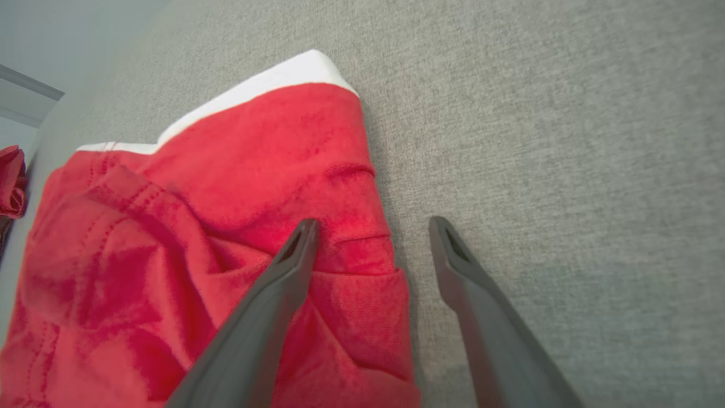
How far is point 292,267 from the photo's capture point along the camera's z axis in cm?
7.9

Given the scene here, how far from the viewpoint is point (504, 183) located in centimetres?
9.6

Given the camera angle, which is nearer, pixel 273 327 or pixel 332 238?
pixel 273 327

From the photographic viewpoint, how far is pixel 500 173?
0.097 m

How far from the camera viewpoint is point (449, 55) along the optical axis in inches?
4.47

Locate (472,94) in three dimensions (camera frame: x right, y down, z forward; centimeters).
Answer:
(4.2, -4.1, 10.6)

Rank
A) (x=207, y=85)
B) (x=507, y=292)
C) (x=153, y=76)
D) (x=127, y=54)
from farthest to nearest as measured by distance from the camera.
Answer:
(x=127, y=54), (x=153, y=76), (x=207, y=85), (x=507, y=292)

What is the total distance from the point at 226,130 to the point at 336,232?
0.070 metres

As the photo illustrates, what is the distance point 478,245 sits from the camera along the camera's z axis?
0.096m

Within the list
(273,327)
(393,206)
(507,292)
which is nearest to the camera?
(273,327)

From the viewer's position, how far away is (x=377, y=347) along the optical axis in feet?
0.309

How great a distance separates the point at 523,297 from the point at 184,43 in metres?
0.281

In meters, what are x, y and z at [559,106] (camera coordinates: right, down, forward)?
(0.066, -0.033, 0.093)

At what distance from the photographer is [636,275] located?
0.253ft

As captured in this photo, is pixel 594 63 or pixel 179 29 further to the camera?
pixel 179 29

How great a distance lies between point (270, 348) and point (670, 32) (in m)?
0.151

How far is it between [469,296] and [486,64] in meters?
0.087

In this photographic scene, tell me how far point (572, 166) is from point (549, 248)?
0.090 ft

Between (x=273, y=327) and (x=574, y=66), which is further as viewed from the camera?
(x=574, y=66)

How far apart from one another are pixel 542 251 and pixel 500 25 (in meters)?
0.087

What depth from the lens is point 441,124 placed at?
0.357ft

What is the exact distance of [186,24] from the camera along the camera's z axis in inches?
9.05

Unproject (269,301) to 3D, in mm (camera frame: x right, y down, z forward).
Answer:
(-23, 25, 70)
